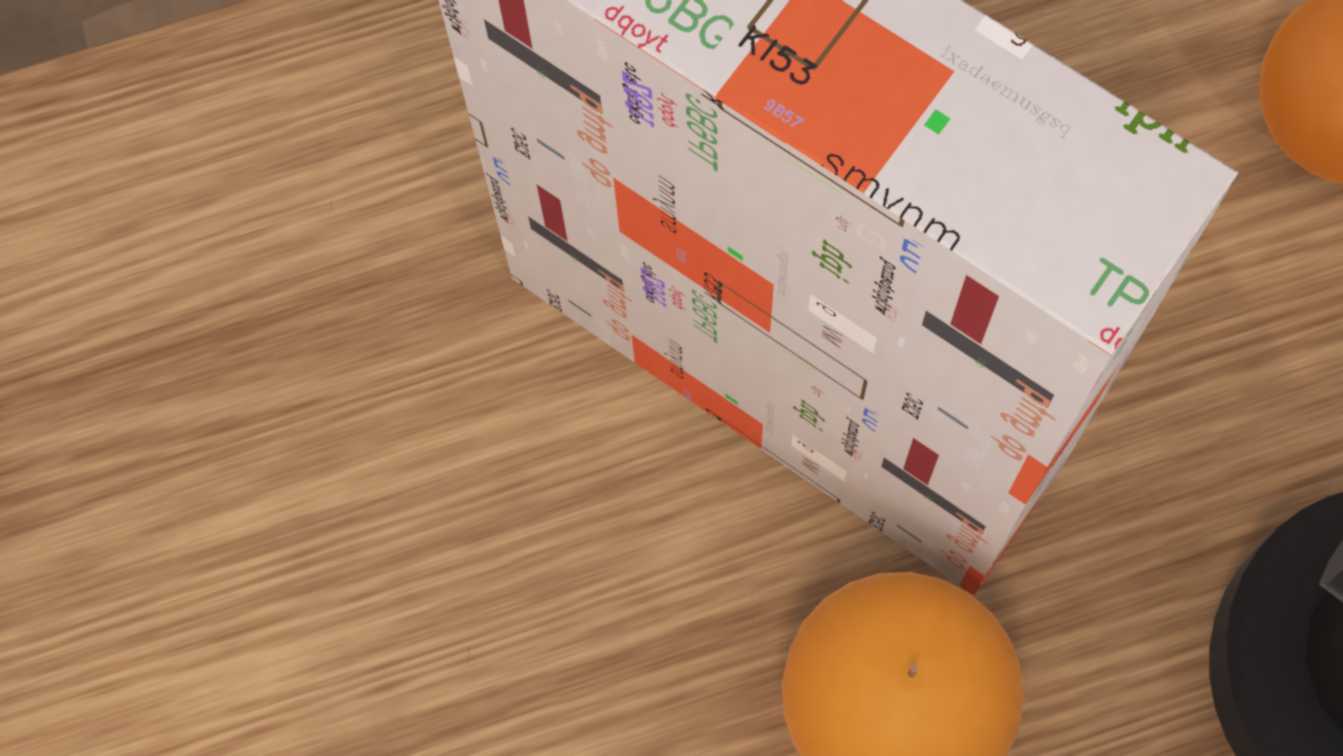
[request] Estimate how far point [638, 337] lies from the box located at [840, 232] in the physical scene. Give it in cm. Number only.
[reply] 22.2
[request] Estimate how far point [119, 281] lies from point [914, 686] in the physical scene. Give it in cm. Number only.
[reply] 33.9
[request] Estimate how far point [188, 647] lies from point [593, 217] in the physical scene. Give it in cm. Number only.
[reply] 22.8
